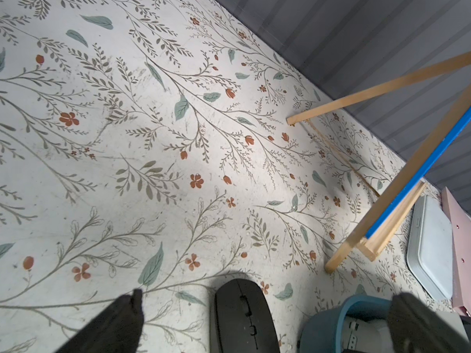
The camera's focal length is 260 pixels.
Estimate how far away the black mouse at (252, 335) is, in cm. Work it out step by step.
Physical size ≈ 5.9 cm
Endpoints: (210, 335), (277, 335)
Apparent size = 277 - 210 = 67 px
Depth = focal length · physical size / apparent size = 260 · 5.9 / 67 = 22.9 cm
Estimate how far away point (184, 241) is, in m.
0.253
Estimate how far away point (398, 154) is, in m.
0.690
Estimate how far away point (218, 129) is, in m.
0.340
